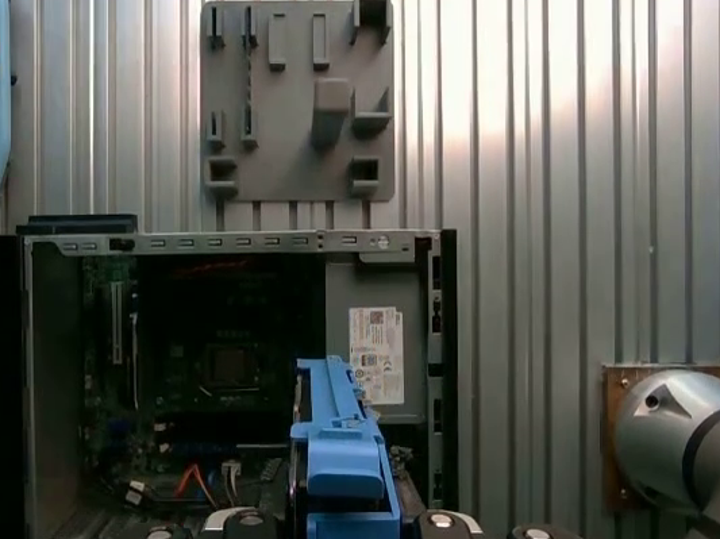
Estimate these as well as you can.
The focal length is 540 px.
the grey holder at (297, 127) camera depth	58 centimetres
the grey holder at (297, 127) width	20 centimetres
